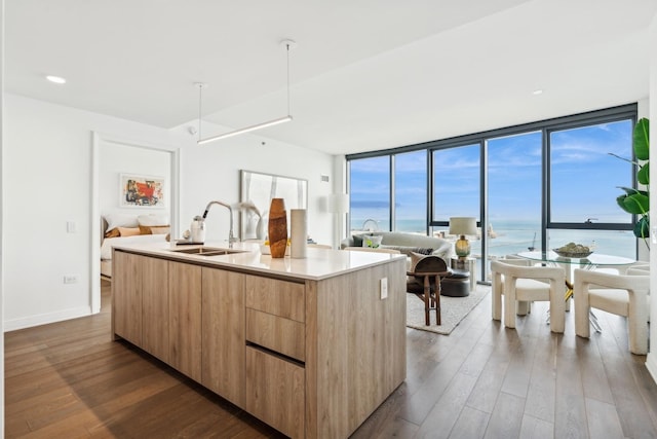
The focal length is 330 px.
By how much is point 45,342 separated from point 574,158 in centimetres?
657

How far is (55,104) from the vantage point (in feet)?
11.5

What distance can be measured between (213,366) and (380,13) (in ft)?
7.71

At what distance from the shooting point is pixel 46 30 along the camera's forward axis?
84.9 inches

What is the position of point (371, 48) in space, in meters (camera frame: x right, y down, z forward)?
(0.31, -1.24, 2.38)

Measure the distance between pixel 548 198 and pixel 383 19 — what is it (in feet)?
13.4

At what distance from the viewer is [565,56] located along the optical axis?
2.82 m

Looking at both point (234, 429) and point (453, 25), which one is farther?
point (453, 25)

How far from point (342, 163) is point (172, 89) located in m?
4.45

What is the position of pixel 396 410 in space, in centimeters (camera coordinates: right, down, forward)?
(39, 110, 189)

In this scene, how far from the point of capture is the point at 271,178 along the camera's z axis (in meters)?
5.75

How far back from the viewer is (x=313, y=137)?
5.66 m

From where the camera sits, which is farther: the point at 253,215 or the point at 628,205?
the point at 253,215

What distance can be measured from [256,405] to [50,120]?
371cm

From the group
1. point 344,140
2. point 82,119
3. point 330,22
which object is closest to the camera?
point 330,22

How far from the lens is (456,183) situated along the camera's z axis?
5746mm

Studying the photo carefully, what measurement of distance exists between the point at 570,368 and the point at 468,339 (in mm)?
750

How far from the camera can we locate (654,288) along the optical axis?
229cm

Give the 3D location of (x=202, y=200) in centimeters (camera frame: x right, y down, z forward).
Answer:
(-181, -27, 474)

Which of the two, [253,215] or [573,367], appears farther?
[253,215]

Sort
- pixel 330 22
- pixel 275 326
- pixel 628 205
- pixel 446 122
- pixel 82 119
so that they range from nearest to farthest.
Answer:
pixel 275 326 < pixel 330 22 < pixel 628 205 < pixel 82 119 < pixel 446 122

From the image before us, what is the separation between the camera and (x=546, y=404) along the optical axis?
1938 mm

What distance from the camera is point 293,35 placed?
7.32 feet
